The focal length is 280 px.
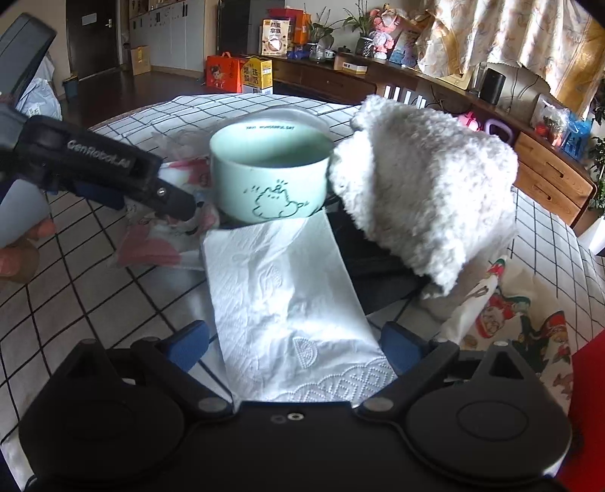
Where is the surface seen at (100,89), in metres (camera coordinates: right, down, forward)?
(-2.610, -2.230, 2.533)

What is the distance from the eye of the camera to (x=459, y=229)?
0.14 metres

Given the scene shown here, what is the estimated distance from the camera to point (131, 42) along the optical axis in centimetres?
293.0

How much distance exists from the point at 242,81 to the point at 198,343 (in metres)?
2.26

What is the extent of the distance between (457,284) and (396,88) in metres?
1.65

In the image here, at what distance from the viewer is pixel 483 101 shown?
3.629 feet

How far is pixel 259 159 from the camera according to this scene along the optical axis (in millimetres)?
218

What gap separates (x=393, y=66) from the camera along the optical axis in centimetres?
128.4

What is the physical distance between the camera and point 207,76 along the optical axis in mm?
2043

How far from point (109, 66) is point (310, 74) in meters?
4.21

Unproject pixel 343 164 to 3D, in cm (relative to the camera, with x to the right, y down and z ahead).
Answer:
(2.9, -5.8, 16.7)

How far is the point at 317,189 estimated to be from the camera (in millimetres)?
174

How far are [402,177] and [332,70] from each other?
1696mm

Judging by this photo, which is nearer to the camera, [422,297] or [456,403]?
[456,403]

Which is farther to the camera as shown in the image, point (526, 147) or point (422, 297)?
point (526, 147)

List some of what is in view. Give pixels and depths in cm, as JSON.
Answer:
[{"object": "pale green bowl", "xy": [269, 178], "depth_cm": 15.4}, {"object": "white paper tissue", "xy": [284, 303], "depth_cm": 15.8}, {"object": "pack", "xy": [163, 235], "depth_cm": 17.1}, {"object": "Christmas-print cloth", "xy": [518, 322], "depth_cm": 15.3}, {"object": "fluffy white towel", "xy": [427, 197], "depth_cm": 15.2}]

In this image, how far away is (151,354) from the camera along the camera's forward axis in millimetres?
75

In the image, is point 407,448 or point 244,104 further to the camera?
point 244,104
